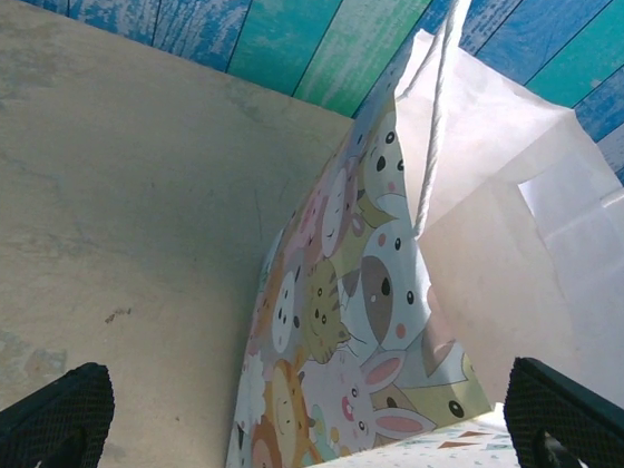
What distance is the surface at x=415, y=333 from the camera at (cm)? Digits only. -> 14.3
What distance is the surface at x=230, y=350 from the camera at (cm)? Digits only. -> 37.5
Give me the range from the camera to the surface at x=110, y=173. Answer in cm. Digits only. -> 40.9
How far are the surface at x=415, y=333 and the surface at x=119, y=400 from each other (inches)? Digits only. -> 10.4
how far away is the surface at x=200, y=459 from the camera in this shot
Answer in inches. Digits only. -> 12.7
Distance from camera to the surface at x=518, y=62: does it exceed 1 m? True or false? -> False.
